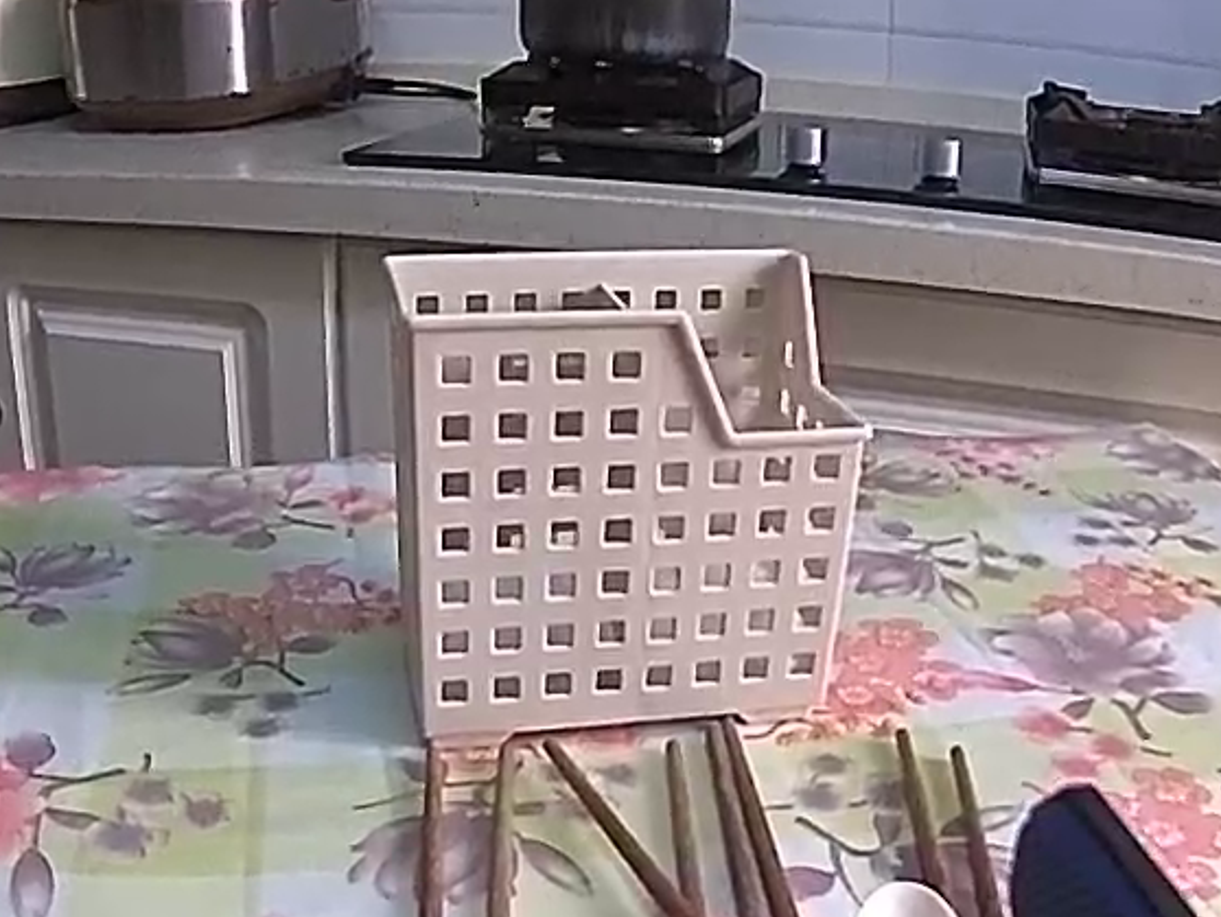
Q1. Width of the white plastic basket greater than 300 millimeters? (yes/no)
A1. No.

